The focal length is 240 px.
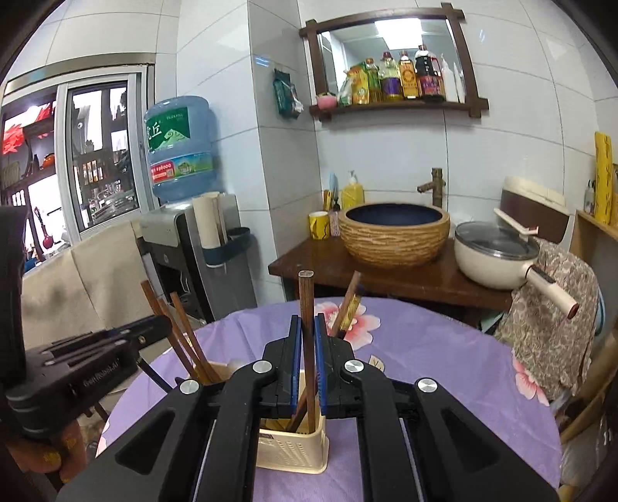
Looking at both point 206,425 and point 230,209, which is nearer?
point 206,425

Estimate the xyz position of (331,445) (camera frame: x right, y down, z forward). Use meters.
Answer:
(0.032, 0.254, 0.252)

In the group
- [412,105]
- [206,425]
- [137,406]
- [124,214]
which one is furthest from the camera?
[124,214]

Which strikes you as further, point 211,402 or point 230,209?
point 230,209

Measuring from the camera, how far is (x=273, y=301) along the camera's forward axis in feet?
3.313

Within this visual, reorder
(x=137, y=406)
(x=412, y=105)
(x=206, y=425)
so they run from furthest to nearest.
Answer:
(x=412, y=105) > (x=137, y=406) > (x=206, y=425)

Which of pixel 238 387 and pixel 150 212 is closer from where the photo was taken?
pixel 238 387

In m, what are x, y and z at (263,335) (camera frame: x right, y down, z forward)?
(-0.096, 0.158, 0.478)

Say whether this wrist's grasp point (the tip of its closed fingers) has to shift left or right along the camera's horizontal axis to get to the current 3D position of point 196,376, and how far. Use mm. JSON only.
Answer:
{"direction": "left", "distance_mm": 114}

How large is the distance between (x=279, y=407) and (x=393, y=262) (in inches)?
25.59

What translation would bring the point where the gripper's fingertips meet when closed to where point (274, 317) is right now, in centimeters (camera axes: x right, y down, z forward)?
(-8.0, 9.5, 39.8)

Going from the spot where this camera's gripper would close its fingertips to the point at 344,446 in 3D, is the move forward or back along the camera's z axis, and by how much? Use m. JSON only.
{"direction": "forward", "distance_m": 0.118}

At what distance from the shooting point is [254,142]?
28.83 inches

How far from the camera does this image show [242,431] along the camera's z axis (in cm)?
4.9

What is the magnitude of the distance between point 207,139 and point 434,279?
2.947ft

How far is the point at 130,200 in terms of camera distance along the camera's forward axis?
0.816 meters

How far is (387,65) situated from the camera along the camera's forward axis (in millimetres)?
667

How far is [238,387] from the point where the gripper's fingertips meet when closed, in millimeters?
67

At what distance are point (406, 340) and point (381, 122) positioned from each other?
0.875m

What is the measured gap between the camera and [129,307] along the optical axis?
31.24 inches

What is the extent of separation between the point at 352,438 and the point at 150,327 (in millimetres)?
290

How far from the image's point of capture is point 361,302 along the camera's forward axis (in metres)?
0.558

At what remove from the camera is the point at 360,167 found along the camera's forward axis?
0.993 m

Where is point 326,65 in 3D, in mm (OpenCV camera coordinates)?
(83, -916, 834)

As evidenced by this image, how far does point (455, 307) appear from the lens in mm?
578

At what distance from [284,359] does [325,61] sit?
1.224 meters

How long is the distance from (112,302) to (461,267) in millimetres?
1267
